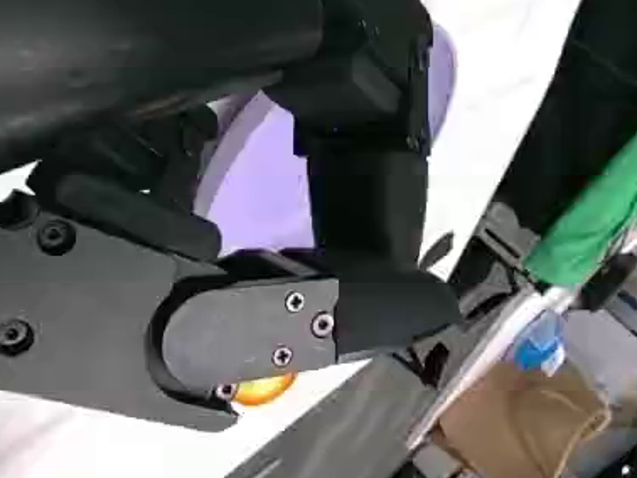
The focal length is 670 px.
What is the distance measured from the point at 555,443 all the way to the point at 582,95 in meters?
0.758

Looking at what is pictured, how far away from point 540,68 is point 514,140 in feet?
0.336

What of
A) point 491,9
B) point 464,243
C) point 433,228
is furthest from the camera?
point 464,243

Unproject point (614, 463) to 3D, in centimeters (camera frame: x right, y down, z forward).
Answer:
(256.9, 196.3, 569.4)

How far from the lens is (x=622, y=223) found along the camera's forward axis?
875 mm

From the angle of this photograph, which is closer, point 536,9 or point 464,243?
point 536,9

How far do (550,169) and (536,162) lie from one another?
0.064ft

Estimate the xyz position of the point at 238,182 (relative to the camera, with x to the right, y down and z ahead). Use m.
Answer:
(-0.042, -0.030, 0.352)

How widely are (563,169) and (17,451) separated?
28.15 inches

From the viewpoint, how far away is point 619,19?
69.8cm

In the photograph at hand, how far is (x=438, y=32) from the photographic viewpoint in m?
0.350

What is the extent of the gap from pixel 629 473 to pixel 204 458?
19.458 ft

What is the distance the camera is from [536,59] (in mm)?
549

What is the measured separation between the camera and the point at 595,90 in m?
0.762

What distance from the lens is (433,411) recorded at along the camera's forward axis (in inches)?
48.29

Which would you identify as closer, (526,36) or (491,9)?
(491,9)

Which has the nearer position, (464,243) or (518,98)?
(518,98)

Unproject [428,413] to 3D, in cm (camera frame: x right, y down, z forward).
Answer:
(20.6, 32.6, 123.6)

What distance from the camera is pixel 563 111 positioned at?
0.809 metres

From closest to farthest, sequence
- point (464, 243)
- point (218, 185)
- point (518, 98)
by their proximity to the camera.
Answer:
1. point (218, 185)
2. point (518, 98)
3. point (464, 243)

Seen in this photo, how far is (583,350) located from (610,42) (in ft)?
17.310

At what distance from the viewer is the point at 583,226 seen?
86.3 cm

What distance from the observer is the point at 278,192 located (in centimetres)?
39.1
